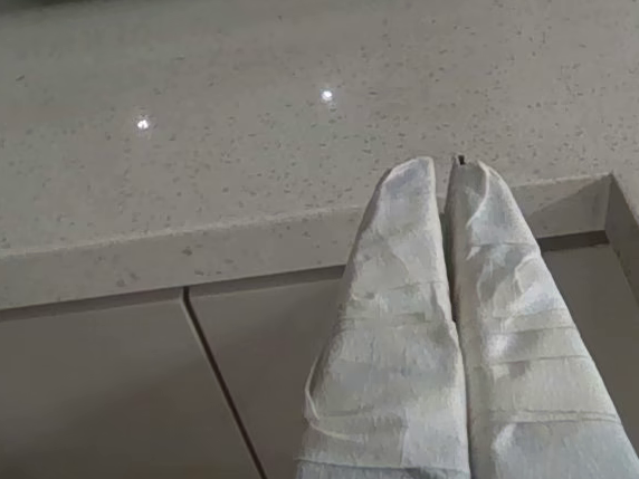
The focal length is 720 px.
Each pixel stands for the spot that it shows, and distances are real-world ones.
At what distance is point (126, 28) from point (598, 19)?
306mm

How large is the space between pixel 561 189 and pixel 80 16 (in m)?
0.361

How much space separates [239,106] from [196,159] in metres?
0.046

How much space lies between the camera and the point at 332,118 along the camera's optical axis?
0.390 metres

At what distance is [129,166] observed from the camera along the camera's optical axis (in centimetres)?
39.2

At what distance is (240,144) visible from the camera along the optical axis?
0.389 meters

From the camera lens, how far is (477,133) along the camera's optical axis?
1.185ft

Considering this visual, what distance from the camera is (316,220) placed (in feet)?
1.089

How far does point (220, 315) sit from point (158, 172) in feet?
0.278

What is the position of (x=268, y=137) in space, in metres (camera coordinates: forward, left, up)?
(0.388, 0.026, 0.054)

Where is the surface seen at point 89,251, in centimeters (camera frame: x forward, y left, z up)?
(34.3, 10.6, -0.6)

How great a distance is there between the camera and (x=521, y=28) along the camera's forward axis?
0.422 m

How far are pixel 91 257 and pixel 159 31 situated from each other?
20.4cm

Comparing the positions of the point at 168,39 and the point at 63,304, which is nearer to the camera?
the point at 63,304

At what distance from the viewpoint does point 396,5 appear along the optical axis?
0.462 meters

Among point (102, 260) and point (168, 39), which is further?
point (168, 39)

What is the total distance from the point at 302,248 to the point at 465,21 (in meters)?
0.196

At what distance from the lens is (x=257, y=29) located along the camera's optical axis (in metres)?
0.467

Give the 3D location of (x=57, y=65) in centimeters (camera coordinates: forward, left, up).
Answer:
(47.8, 16.9, 11.3)

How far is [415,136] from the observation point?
1.208 ft
